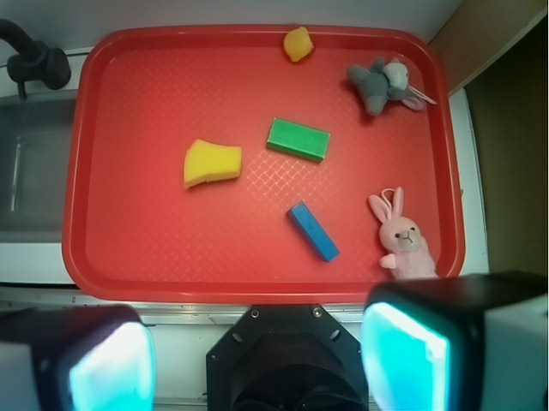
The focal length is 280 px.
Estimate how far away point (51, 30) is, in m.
0.299
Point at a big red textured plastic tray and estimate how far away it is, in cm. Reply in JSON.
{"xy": [93, 171], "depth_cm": 30.1}
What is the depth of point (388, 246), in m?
0.277
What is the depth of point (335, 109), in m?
0.316
